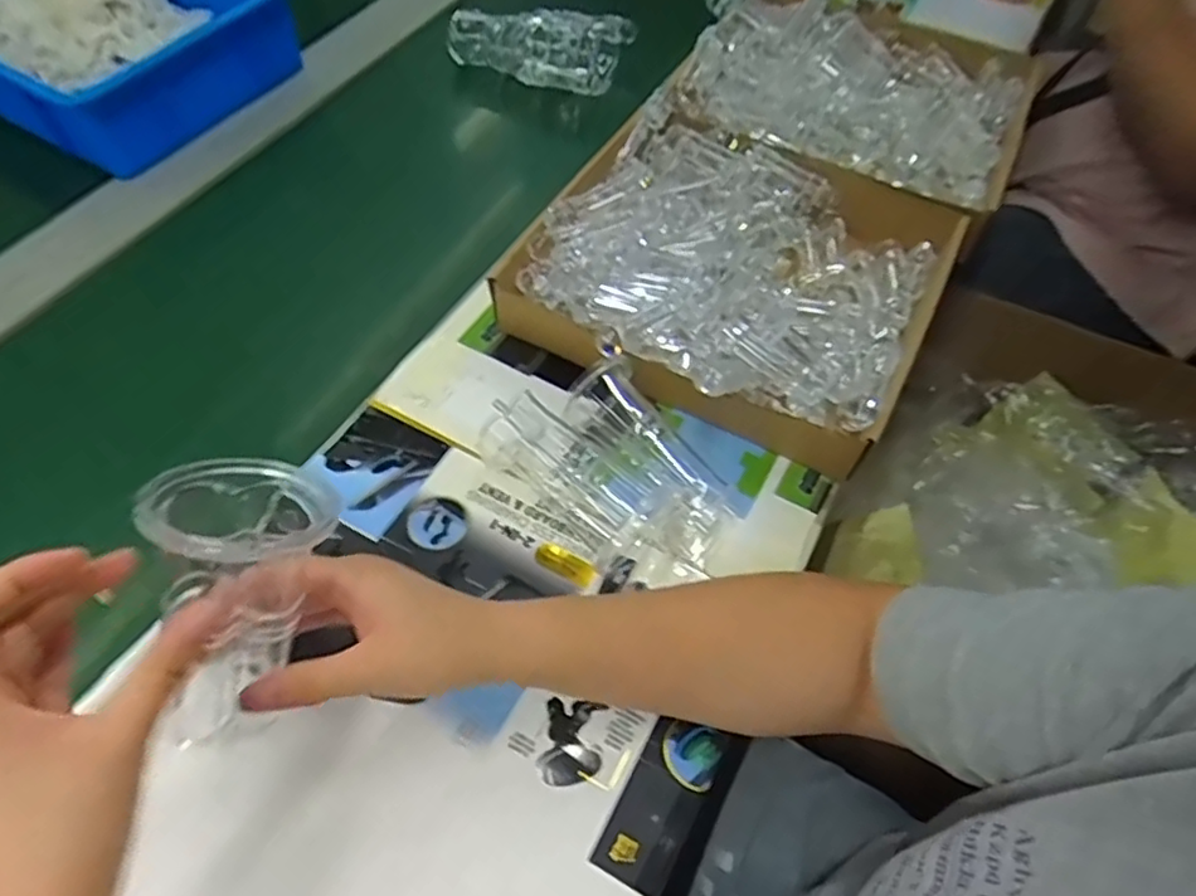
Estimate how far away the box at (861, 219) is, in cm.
59.1
